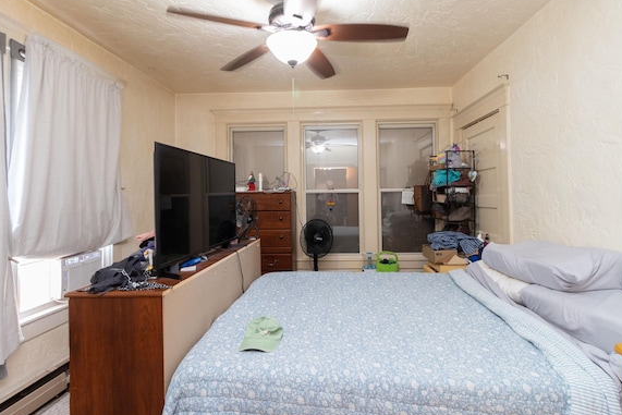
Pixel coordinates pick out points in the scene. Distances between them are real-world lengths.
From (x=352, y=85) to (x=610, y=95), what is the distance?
2240mm

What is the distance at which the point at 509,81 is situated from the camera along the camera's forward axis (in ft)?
7.05

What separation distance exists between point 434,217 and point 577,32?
2.14 meters

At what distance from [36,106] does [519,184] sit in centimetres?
337

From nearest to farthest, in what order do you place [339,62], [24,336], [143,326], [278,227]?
[143,326], [24,336], [339,62], [278,227]

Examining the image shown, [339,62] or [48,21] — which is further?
[339,62]

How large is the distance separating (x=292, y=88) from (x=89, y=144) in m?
2.05

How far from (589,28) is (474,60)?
116cm

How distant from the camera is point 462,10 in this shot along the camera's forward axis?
1.82 metres

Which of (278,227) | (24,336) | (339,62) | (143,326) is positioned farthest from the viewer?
(278,227)

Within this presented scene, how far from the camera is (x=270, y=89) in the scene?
332cm

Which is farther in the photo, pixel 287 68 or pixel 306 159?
pixel 306 159

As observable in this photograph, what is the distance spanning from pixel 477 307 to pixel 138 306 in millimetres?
1661

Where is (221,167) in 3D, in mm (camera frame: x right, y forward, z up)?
(-665, 2116, 308)

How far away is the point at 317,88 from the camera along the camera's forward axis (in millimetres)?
3260

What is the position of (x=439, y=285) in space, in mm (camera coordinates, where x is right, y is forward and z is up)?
(895, 1909, -539)

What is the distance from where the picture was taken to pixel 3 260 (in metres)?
1.59

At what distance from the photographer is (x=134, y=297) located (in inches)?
46.7

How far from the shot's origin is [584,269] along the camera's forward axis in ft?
4.11

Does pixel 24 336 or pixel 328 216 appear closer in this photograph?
pixel 24 336

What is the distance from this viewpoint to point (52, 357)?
1.96 metres

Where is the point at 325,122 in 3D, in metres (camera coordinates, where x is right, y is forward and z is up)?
(0.19, 3.46, 1.08)

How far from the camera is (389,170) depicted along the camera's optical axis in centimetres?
348
